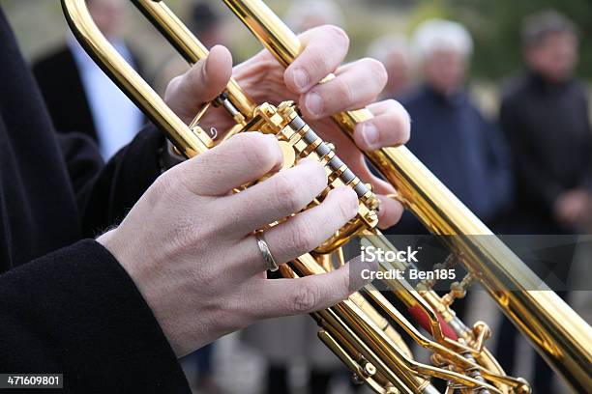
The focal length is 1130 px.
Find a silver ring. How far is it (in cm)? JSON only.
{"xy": [266, 252], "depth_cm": 55.6}
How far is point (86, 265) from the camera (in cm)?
55.8
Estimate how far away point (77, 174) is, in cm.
77.2
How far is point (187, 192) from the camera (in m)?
0.545
